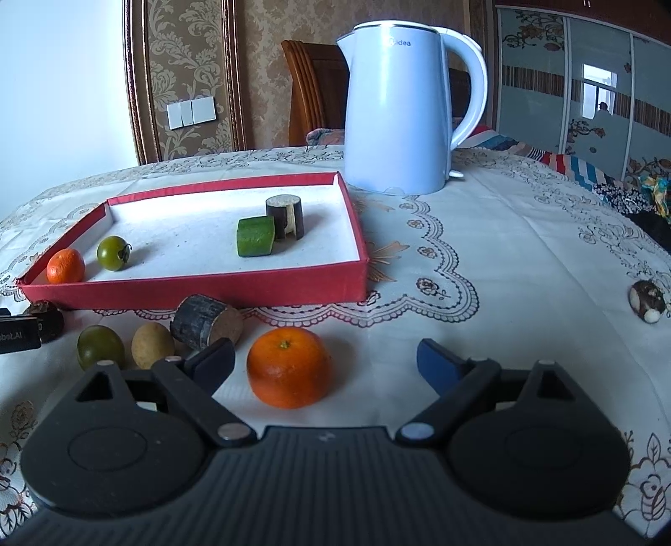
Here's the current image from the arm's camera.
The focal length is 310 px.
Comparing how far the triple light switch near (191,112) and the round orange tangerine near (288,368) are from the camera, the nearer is the round orange tangerine.
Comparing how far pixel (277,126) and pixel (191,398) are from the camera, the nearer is pixel (191,398).
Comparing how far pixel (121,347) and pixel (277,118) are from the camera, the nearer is pixel (121,347).
